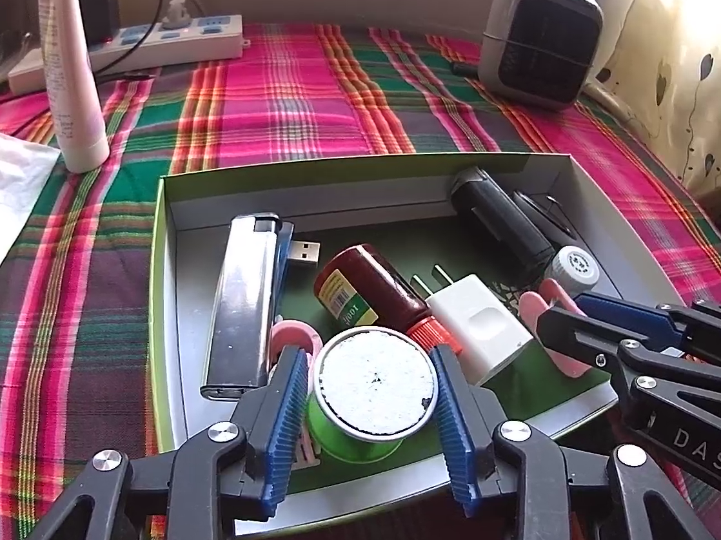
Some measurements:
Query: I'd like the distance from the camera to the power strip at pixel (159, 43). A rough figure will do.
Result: 30 centimeters
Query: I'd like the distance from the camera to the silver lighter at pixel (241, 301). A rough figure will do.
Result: 13 centimeters
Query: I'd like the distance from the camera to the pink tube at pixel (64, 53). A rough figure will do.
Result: 15 centimeters
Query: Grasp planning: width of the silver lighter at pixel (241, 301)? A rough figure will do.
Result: 2 centimeters
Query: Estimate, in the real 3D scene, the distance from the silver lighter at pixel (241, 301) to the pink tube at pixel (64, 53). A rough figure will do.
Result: 17 centimeters
